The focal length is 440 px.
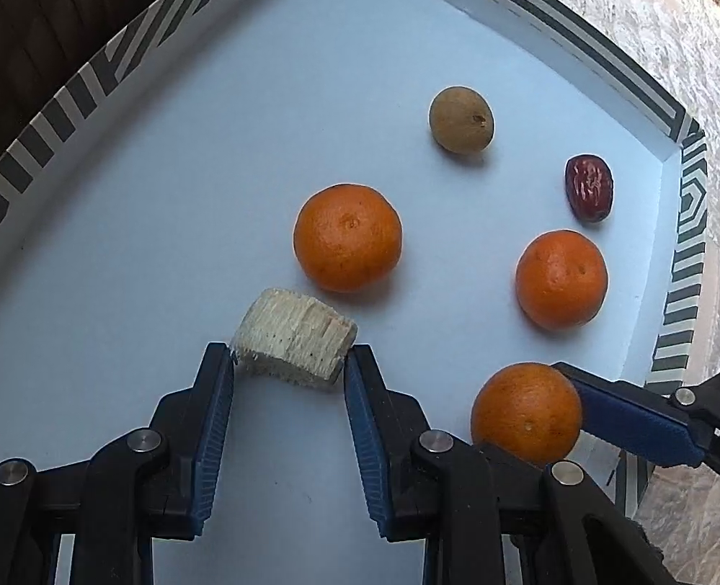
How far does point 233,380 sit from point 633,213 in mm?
188

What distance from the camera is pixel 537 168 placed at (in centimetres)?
17.2

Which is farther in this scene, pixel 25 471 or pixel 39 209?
pixel 39 209

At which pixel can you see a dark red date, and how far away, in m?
[589,187], 0.158 m

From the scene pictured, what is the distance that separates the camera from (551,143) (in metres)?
0.177

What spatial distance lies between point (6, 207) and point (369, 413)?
0.396ft

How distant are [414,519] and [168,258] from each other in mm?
106

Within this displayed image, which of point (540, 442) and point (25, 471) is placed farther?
point (540, 442)

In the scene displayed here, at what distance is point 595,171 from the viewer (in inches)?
6.20

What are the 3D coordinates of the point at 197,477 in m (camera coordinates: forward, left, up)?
(0.072, 0.028, -0.034)

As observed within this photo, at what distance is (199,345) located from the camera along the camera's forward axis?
129 mm

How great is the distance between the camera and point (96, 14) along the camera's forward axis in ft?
0.659

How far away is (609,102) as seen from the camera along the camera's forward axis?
0.187 meters

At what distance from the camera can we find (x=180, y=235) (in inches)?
5.27

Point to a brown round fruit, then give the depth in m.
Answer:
(462, 119), 0.144 m

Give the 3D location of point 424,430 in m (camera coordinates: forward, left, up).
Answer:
(0.089, -0.014, -0.028)

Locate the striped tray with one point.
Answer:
(76, 101)

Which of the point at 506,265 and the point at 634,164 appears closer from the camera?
the point at 506,265

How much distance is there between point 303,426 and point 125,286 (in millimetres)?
71

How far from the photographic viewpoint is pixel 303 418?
131mm
